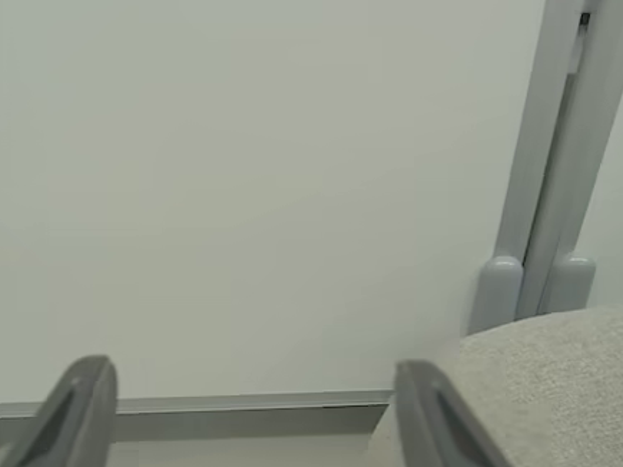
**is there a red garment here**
no

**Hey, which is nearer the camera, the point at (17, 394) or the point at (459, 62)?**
the point at (459, 62)

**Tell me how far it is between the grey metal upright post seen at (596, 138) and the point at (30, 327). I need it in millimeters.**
534 millimetres

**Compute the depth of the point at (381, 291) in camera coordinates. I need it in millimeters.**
675 millimetres

